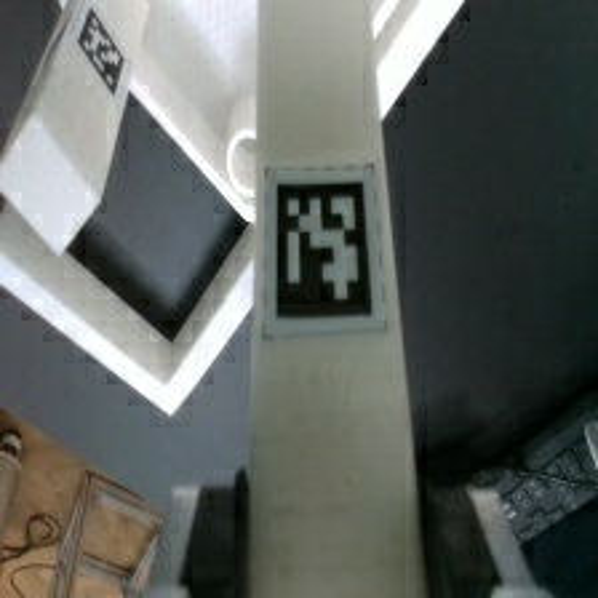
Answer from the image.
I need the actual distance from point 513,433 to point 559,369, not the on-screen one. Roughly is fine.
72 mm
Is point 513,433 more than 200 mm from where the picture was taken? (Y/N)
Y
Say which is nearer to the lens: point 222,420 or point 468,78.
point 468,78
Need depth of point 481,417 from the camera. Roughly is fine.
490 mm
